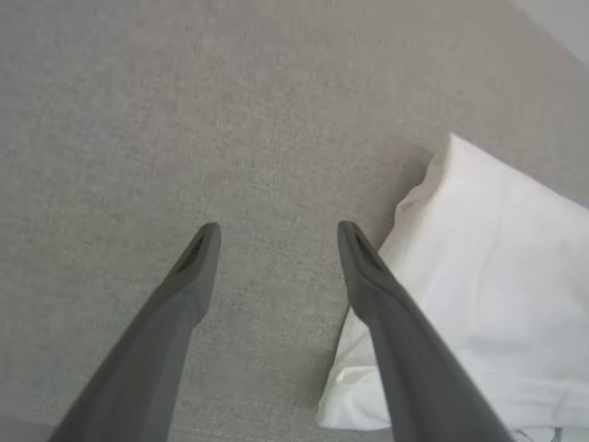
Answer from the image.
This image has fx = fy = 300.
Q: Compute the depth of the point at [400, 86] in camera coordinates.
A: About 23.4 centimeters from the camera.
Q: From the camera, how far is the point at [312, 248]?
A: Looks like 18.3 centimeters.
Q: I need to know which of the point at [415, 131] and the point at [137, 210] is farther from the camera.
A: The more distant is the point at [415, 131].
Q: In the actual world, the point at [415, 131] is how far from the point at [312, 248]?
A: I get 12.6 centimeters.
